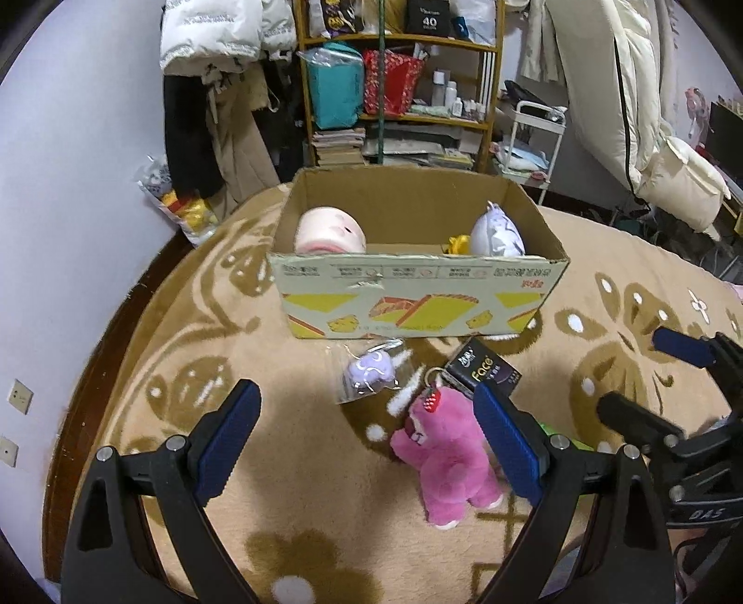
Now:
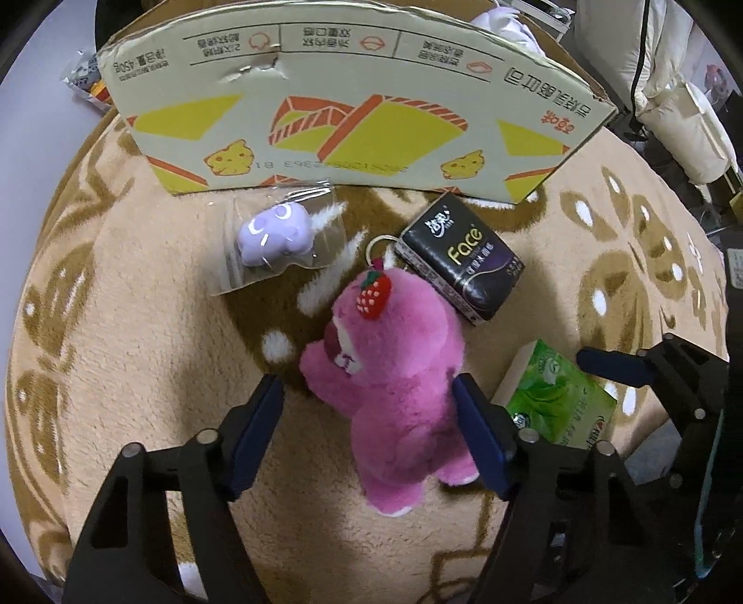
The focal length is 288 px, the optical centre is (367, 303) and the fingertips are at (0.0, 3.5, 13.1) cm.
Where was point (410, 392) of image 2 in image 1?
[453, 448]
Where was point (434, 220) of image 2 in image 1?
[463, 356]
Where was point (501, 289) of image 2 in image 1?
[506, 391]
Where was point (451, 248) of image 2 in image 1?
[473, 372]
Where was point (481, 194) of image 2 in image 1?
[494, 332]
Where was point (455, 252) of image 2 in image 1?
[476, 374]
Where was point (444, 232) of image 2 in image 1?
[469, 363]
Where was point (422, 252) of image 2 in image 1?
[457, 376]
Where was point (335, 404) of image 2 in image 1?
[410, 462]
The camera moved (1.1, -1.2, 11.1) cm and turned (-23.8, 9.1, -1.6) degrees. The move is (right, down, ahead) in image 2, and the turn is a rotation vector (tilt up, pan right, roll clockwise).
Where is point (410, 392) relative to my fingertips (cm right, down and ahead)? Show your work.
In image 1: (453, 448)
Lens distortion: too large to triangulate
Estimated depth: about 10.3 cm
Right of the camera = (x - centre x) * depth / focal length = (410 - 367) * 10.3 / 288 = 1.5 cm
Down from the camera = (y - centre y) * depth / focal length = (392 - 303) * 10.3 / 288 = 3.2 cm
Offset = (right, down, depth) - fingertips = (1.5, 3.2, 10.3) - (0.0, 3.5, 13.1) = (1.5, -0.3, -2.8) cm
Between the fingers? maybe
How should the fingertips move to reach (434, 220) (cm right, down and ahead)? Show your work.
In image 1: (463, 356)
Lens distortion: too large to triangulate
Estimated depth: about 14.2 cm
Right of the camera: about 3.5 cm
Down from the camera: about -4.3 cm
Offset = (right, down, depth) - fingertips = (3.5, -4.3, 14.2) - (0.0, 3.5, 13.1) = (3.5, -7.8, 1.1) cm
Between the fingers? no
